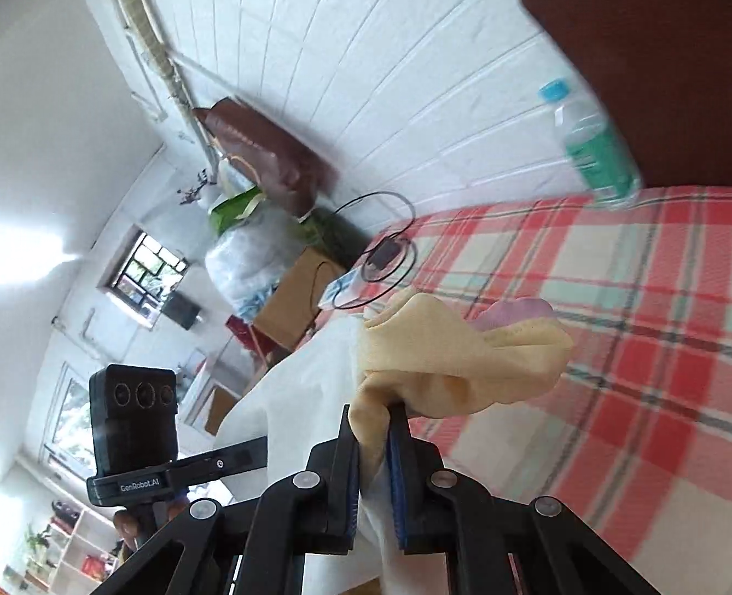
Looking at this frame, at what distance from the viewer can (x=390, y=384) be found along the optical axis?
110mm

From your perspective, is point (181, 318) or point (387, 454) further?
point (181, 318)

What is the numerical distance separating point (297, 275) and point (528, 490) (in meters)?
1.050

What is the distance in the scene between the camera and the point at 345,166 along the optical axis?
81.0 cm

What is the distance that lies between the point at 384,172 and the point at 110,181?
1.942 meters

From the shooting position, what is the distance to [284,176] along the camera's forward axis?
0.797 meters

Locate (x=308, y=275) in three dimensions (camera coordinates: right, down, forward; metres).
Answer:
(-0.201, -0.077, 1.169)

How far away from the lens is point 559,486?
185 mm

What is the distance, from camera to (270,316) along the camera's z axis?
3.715ft

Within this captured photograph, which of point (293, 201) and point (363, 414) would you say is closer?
point (363, 414)

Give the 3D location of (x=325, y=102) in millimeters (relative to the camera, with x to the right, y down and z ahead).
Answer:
(-84, -396, 599)

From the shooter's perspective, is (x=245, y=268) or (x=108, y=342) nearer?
(x=245, y=268)

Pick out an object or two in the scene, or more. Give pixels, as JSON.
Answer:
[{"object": "water bottle", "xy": [592, 151]}]

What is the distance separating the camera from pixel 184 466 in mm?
146

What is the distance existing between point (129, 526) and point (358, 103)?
0.657 m

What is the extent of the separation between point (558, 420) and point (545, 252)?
8.43 inches

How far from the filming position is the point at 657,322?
0.190 m

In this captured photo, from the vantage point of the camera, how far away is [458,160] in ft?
1.727
